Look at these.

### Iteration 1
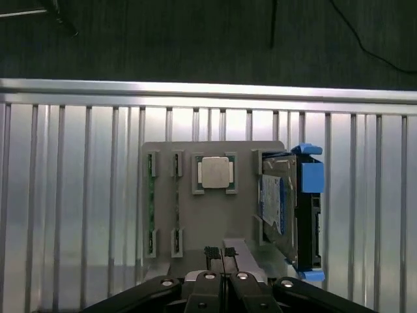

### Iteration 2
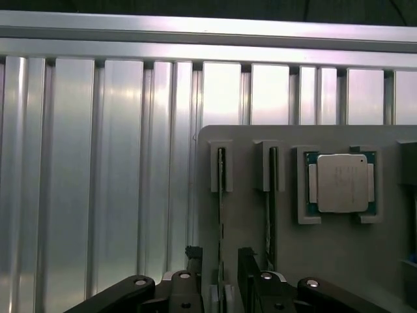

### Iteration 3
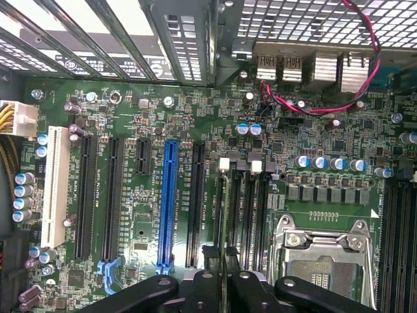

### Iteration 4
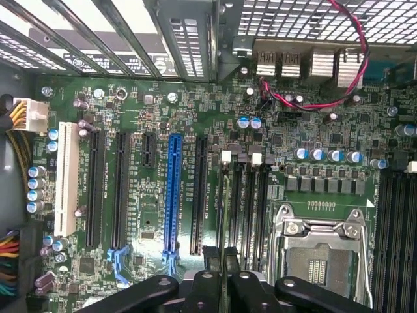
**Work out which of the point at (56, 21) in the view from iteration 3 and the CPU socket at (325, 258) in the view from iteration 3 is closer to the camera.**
point at (56, 21) in the view from iteration 3

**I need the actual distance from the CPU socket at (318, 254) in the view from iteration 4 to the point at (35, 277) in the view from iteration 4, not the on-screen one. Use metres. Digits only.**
0.22

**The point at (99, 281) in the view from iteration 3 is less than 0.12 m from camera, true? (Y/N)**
N

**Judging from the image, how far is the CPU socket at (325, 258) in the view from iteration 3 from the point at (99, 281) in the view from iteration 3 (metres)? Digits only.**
0.17

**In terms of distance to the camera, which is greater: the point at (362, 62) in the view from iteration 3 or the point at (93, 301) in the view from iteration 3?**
point at (93, 301) in the view from iteration 3

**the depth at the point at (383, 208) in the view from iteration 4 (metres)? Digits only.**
0.20

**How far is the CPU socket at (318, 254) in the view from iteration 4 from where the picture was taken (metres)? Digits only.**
0.20

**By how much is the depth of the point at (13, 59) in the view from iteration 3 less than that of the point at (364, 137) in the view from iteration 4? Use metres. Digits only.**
0.04

